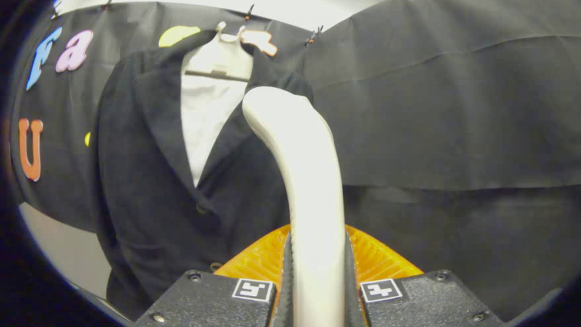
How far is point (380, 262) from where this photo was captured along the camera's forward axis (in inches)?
3.57

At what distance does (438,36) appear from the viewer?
344mm

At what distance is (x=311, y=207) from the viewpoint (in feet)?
0.38

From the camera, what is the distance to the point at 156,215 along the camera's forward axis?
0.27 meters

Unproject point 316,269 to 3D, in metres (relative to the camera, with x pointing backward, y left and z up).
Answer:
(-0.096, -0.011, -0.063)

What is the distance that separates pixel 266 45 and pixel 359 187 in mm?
794

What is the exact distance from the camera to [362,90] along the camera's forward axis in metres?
0.60

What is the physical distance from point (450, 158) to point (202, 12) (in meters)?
1.11

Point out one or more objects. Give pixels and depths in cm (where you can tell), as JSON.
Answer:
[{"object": "dark jacket", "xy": [158, 178], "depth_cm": 27.2}, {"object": "garment steamer", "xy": [304, 191], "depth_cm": 11.8}, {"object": "pale hanger", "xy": [221, 55]}, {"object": "white shirt", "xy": [205, 111], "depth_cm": 30.3}]

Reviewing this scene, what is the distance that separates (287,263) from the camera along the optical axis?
9.8cm

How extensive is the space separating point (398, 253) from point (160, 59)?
2.443ft

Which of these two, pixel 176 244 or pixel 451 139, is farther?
pixel 451 139

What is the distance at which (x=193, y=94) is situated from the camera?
0.963 ft

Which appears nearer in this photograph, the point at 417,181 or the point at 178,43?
the point at 178,43

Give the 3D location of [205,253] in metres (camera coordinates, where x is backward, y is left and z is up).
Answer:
(-0.280, 0.136, -0.160)

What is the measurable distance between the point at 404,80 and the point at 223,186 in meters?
0.52

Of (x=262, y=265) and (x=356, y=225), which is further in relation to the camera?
(x=356, y=225)

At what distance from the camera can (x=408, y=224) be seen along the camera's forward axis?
1.575ft
